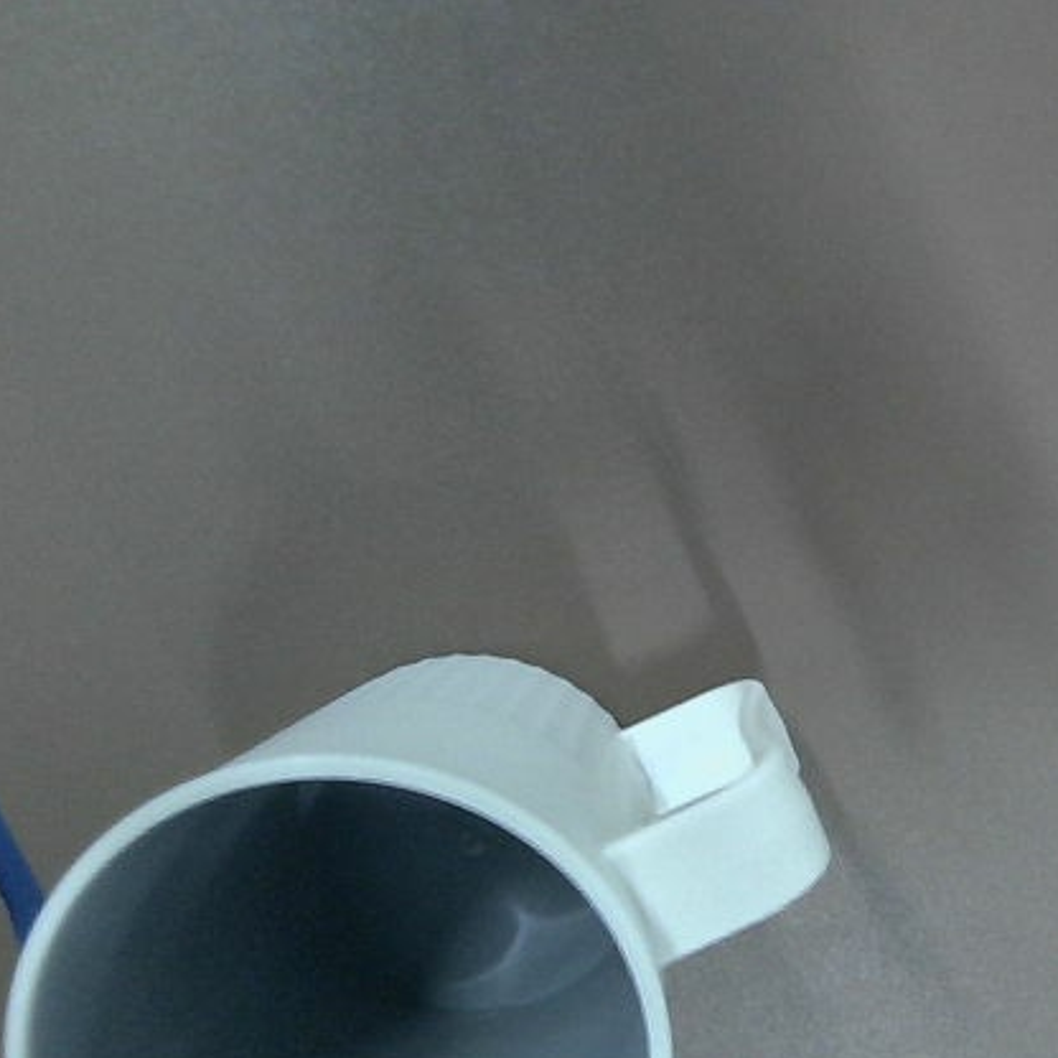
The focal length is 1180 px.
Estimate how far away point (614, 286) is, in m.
0.234
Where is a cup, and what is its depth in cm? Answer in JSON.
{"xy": [344, 975], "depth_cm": 23.3}
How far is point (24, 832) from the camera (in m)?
0.247
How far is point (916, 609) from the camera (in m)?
0.241
